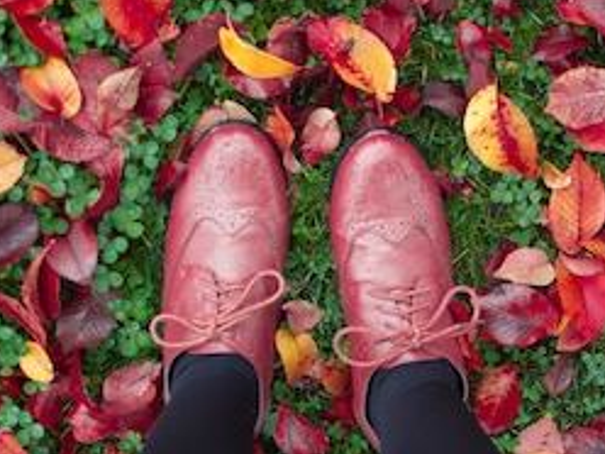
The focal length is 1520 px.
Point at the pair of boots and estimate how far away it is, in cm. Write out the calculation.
Pixel: (362, 252)
Edge pixels: (167, 240), (474, 291)
Size in pixels = √((474 − 167)² + (291 − 240)²) = 311 px
True size ≈ 25.0 cm
Distance from the camera = focal length × true size / size in pixels = 1520 × 25.0 / 311 = 122.2 cm
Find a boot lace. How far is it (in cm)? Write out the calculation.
Pixel: (408, 325)
Edge pixels: (332, 350), (476, 299)
Size in pixels = √((476 − 332)² + (350 − 299)²) = 153 px
True size ≈ 12.2 cm
Distance from the camera = focal length × true size / size in pixels = 1520 × 12.2 / 153 = 121.2 cm
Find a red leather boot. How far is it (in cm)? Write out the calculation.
Pixel: (393, 267)
Edge pixels: (379, 447), (381, 130)
Size in pixels = √((381 − 379)² + (447 − 130)²) = 317 px
True size ≈ 25.5 cm
Distance from the camera = focal length × true size / size in pixels = 1520 × 25.5 / 317 = 122.3 cm
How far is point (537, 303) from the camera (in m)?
1.235
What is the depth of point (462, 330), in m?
1.218
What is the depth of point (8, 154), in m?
1.200
